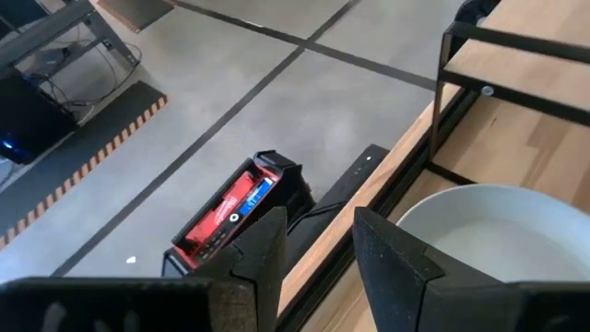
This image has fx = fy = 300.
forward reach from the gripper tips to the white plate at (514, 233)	14 cm
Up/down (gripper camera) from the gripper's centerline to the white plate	down
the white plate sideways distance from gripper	right by 19 cm
